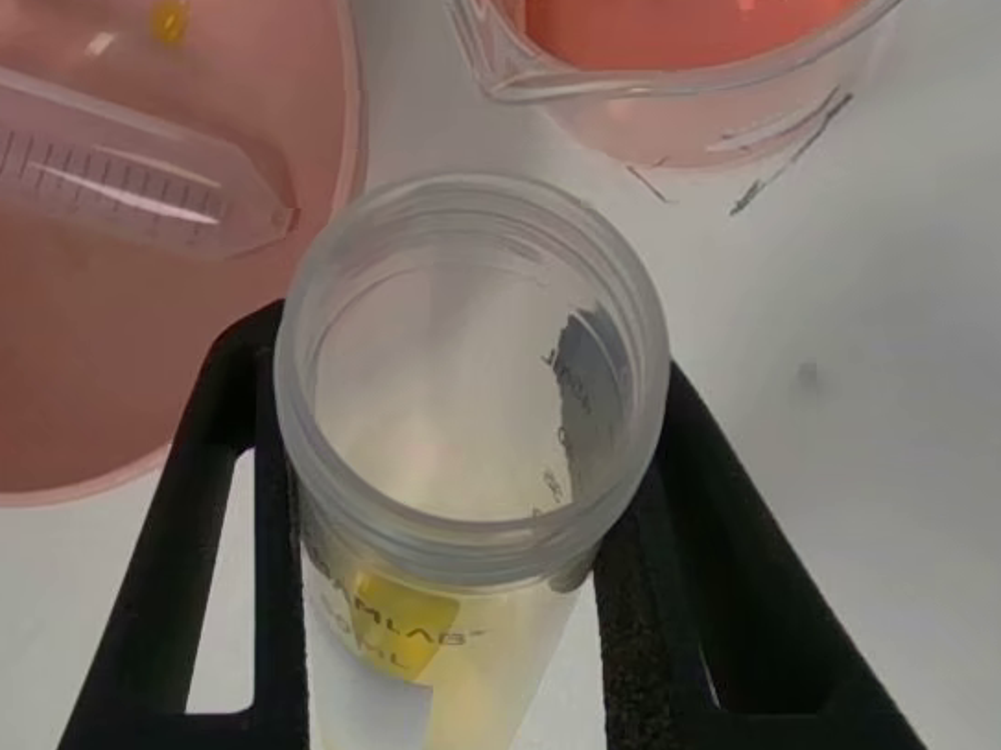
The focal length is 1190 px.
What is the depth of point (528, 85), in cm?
18.0
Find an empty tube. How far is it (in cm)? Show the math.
Location: (24, 131)
Edge pixels: (4, 202), (43, 81)
Size in pixels = sqrt((43 - 4)^2 + (202 - 81)^2) = 127 px
Actual size: about 2.8 cm
Distance from the camera = focal length * actual size / size in pixels = 1190 * 2.8 / 127 = 26.2 cm
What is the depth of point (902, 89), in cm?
25.3
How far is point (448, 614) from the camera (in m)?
0.109
